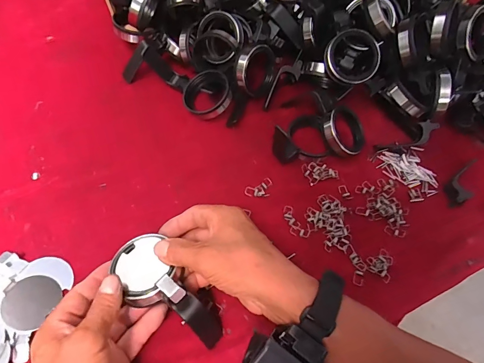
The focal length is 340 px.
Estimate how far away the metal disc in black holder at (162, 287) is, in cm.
34.1
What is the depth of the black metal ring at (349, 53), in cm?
45.5
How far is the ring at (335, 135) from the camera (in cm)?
47.4
